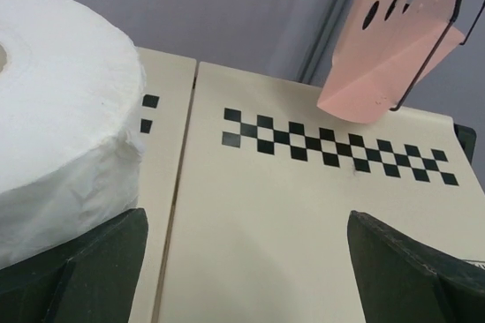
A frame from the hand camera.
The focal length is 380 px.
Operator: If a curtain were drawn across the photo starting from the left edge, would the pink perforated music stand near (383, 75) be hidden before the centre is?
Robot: no
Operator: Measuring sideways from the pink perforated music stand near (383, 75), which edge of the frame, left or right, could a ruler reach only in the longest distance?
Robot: left
